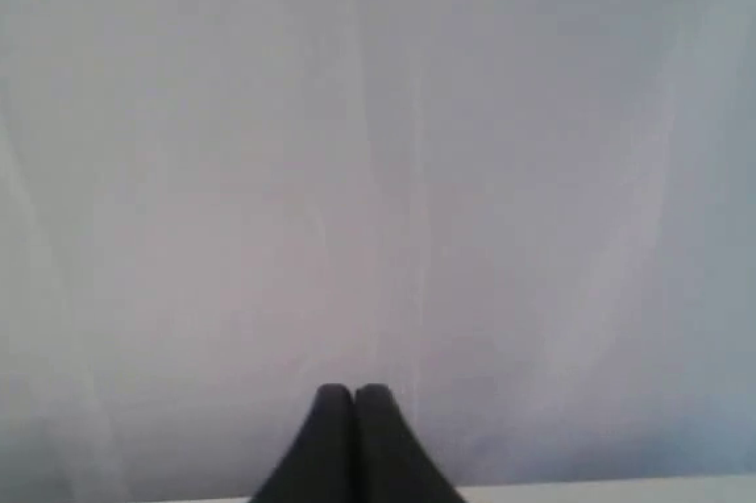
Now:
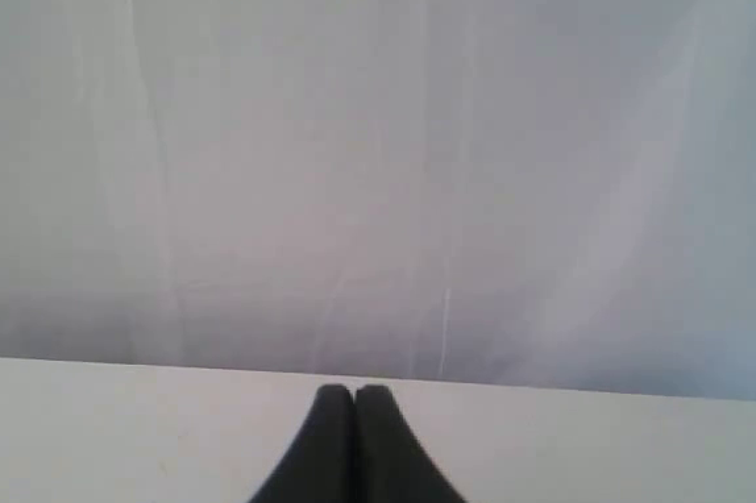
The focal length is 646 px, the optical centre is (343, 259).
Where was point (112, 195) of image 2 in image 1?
[15, 323]
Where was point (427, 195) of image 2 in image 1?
[386, 292]
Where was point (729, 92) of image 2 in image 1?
[717, 162]
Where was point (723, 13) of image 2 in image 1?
[711, 79]
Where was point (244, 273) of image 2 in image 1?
[184, 388]
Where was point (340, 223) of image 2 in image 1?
[289, 328]
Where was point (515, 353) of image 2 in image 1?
[495, 438]
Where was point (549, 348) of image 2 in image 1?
[532, 430]
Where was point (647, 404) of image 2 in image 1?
[641, 489]
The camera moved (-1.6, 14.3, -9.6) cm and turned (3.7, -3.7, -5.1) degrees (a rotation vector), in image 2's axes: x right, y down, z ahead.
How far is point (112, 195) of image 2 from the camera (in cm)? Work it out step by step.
Same point in image 1: (15, 323)
Lens distortion: small
Without the rotation = (15, 323) rotated by (-3.7, 3.7, 5.1) degrees = (58, 336)
Disparity in y = 336 − 195 = 141 px
Pixels from centre = 336 − 259 = 77 px
Depth = (focal length × move down − pixels from centre × move ahead) ÷ disparity = (646 × 14.3 − 77 × (-9.6)) ÷ 141 = (9237.8 − (-739.2)) ÷ 141 = 9977 ÷ 141 = 70.8 cm
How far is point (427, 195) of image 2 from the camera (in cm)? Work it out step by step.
Same point in image 1: (386, 292)
Lens distortion: small
Without the rotation = (386, 292) rotated by (-3.7, 3.7, 5.1) degrees = (423, 340)
Disparity in y = 340 − 195 = 145 px
Pixels from centre = 340 − 259 = 81 px
Depth = (focal length × move down − pixels from centre × move ahead) ÷ disparity = (646 × 14.3 − 81 × (-9.6)) ÷ 145 = (9237.8 − (-777.6)) ÷ 145 = 10015.4 ÷ 145 = 69.1 cm
